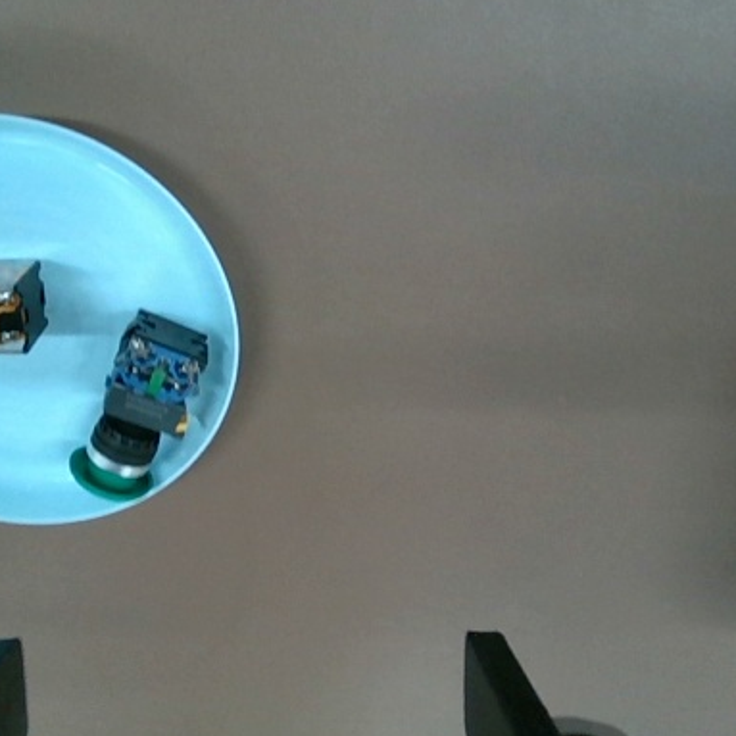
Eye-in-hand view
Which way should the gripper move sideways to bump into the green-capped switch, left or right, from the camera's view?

left

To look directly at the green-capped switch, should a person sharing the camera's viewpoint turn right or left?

left

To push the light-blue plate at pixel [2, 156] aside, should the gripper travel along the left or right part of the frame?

left

